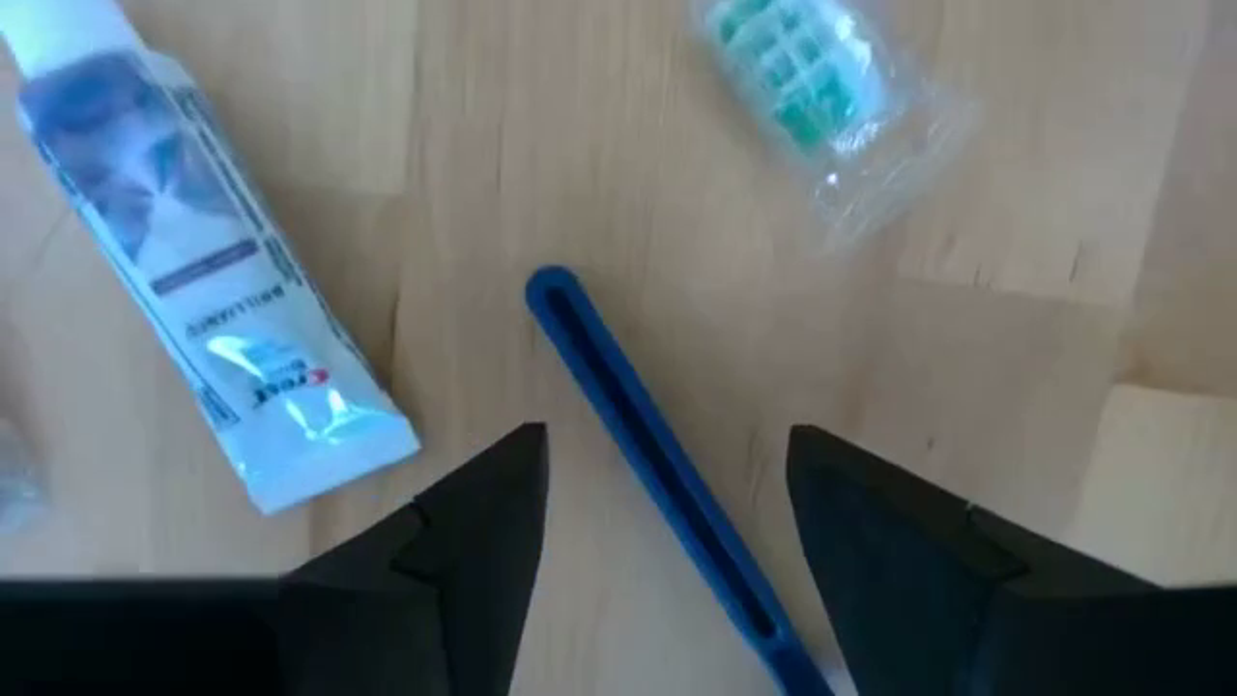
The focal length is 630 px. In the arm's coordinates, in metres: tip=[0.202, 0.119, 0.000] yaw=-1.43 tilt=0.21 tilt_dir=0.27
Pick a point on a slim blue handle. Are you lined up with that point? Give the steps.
Slim blue handle: at (629, 418)
Going straight down, the gripper lands at: (673, 433)
Offset right in the image ≈ -0.008 m
Offset up in the image ≈ 0.003 m
Image right, in the arm's axes = (cos(yaw), sin(yaw)) = (cos(-1.43), sin(-1.43)) = (0.140, -0.990)
Image up, in the arm's axes = (-sin(yaw), cos(yaw)) = (0.990, 0.140)
Move = offset right × image right + offset up × image up = -0.008 × (0.140, -0.990) + 0.003 × (0.990, 0.140) = (0.002, 0.008) m
New position = tip + move = (0.202, 0.119) + (0.002, 0.008) = (0.204, 0.127) m
Length of the move = √(0.002² + 0.008²) = 0.008 m
Lined up (within 0.02 m)? 0.008 < 0.02, so yes
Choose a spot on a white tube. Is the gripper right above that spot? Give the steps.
White tube: at (194, 252)
Going straight down, the gripper lands at: (673, 433)
Offset right in the image ≈ -0.081 m
Offset up in the image ≈ 0.035 m
Image right, in the arm's axes = (cos(yaw), sin(yaw)) = (cos(-1.43), sin(-1.43)) = (0.140, -0.990)
Image up, in the arm's axes = (-sin(yaw), cos(yaw)) = (0.990, 0.140)
Move = offset right × image right + offset up × image up = -0.081 × (0.140, -0.990) + 0.035 × (0.990, 0.140) = (0.023, 0.085) m
New position = tip + move = (0.202, 0.119) + (0.023, 0.085) = (0.225, 0.204) m
Length of the move = √(0.023² + 0.085²) = 0.088 m
Lined up (within 0.02 m)? 0.088 ≥ 0.02, so no
